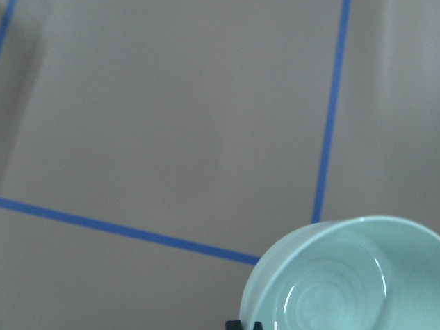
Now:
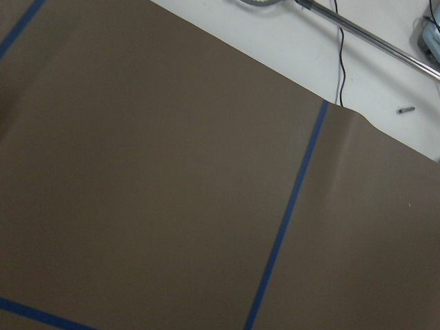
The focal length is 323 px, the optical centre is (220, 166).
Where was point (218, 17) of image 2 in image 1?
out of view
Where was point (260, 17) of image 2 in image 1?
out of view
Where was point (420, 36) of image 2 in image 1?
out of view
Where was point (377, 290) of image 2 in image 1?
out of view
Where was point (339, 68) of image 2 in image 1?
out of view
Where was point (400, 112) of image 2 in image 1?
out of view
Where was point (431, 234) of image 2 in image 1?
out of view
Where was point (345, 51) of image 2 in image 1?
out of view
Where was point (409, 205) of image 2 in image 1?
out of view
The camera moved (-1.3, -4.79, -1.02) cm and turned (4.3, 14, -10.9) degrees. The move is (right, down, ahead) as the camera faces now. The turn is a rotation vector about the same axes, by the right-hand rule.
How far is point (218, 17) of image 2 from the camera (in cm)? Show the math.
Same point in image 1: out of view, so can't triangulate
Estimated depth ≈ 51.9 cm
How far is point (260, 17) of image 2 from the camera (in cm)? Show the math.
Same point in image 1: out of view, so can't triangulate
Estimated depth ≈ 54.3 cm
